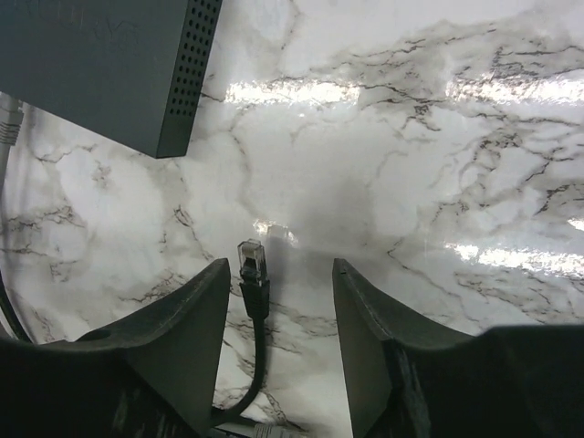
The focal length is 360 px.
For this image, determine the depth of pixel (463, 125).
Approximately 14.9 cm.
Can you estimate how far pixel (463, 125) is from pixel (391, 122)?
Approximately 2.9 cm.
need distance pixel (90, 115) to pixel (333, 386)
Approximately 19.1 cm.
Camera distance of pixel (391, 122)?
Approximately 15.8 cm.
